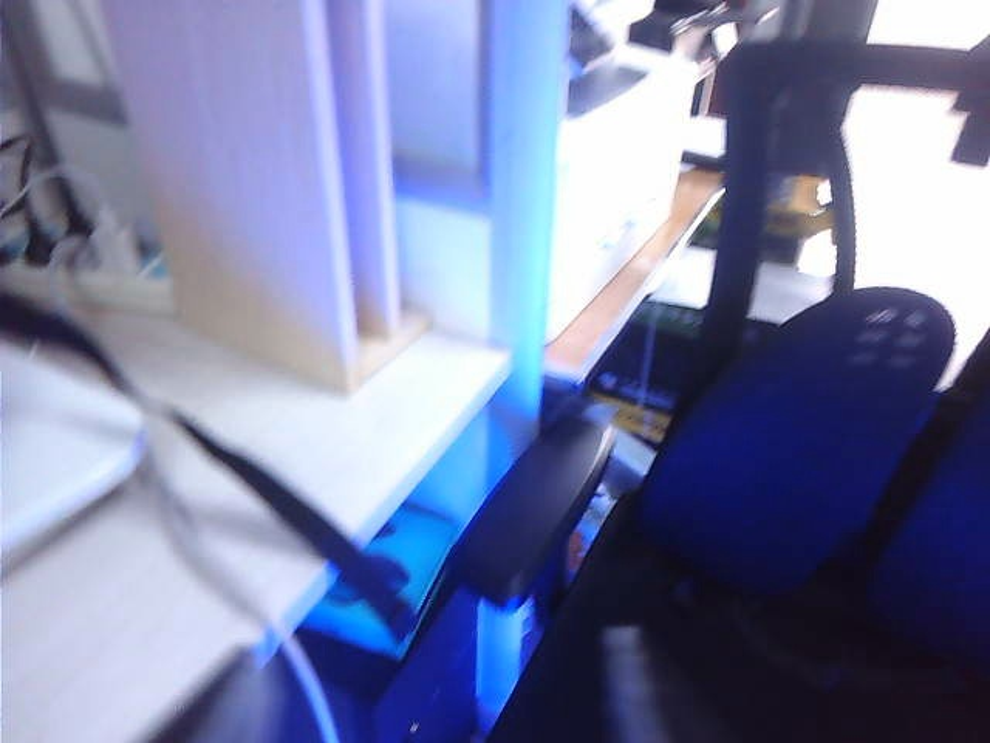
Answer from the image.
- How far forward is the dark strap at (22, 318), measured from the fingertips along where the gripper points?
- 315 mm
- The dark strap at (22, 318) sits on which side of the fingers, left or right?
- left
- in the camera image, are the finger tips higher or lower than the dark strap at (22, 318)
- lower
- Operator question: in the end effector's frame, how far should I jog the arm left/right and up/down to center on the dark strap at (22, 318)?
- 282 mm to the left; 95 mm down
